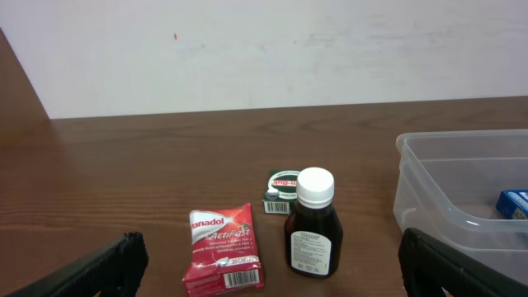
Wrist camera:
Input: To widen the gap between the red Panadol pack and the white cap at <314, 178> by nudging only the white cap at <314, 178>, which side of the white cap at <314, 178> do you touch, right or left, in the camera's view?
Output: left
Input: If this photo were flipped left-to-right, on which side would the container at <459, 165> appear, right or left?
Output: left
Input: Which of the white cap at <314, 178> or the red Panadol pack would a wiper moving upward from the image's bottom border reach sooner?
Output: the red Panadol pack
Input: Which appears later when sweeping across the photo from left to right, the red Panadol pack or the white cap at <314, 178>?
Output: the white cap
